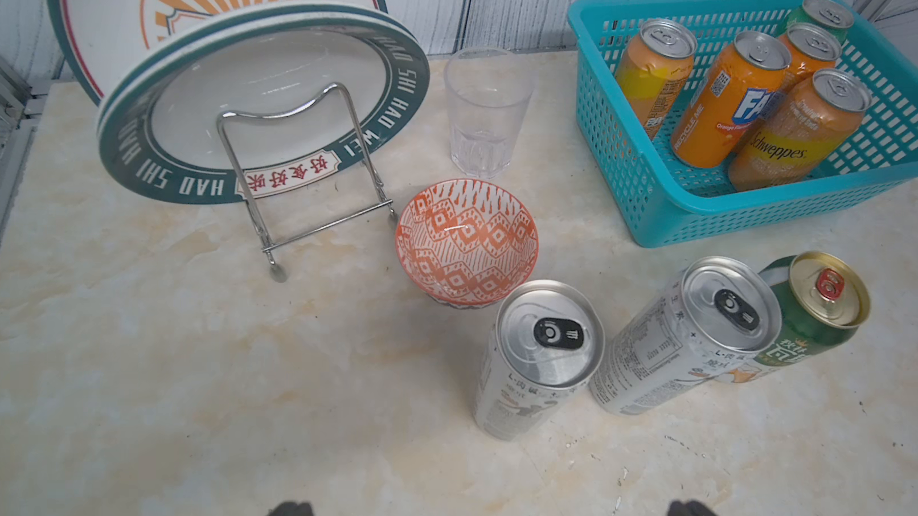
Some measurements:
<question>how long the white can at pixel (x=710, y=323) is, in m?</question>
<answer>0.140 meters</answer>
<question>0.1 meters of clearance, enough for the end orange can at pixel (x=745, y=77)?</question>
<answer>yes</answer>
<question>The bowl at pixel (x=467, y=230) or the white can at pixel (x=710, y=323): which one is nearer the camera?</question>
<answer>the white can</answer>
